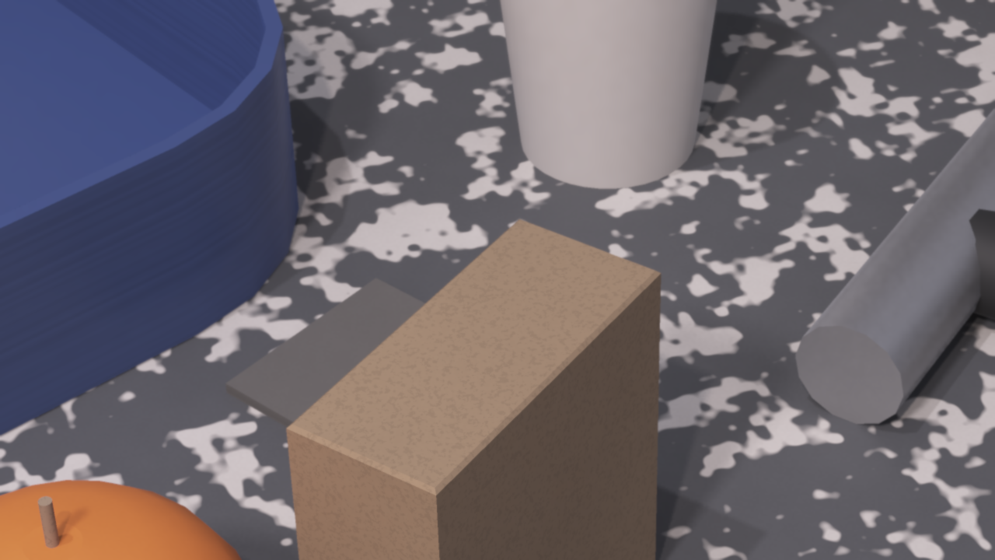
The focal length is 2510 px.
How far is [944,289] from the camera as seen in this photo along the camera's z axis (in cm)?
57.6

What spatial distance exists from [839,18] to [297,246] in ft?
0.592

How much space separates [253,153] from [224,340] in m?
0.046

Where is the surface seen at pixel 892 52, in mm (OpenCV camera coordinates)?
(110, -63, 698)

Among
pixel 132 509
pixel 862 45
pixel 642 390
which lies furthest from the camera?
pixel 862 45

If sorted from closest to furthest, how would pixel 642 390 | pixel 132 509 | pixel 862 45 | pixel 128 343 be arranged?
pixel 132 509, pixel 642 390, pixel 128 343, pixel 862 45

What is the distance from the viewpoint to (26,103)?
26.83 inches

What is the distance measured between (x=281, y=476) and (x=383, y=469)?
12.5 cm

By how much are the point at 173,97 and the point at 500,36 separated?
0.095 m

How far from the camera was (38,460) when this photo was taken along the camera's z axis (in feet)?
1.872

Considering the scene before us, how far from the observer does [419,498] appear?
1.446 ft

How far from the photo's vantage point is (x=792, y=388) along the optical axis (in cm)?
58.4

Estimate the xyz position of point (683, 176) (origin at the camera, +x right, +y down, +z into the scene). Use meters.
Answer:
(0.048, -0.027, 0.653)

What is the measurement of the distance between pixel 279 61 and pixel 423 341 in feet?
0.516

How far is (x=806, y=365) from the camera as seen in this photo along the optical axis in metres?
0.573

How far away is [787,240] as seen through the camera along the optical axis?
0.630 meters

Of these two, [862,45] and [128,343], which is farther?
[862,45]

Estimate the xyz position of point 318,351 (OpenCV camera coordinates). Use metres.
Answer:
(-0.042, 0.017, 0.595)

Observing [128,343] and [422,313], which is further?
[128,343]

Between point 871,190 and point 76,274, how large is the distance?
20.8cm

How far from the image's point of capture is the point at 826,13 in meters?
0.715

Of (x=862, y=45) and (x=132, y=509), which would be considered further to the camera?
(x=862, y=45)

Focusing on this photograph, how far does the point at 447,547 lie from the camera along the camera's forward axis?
0.448 meters
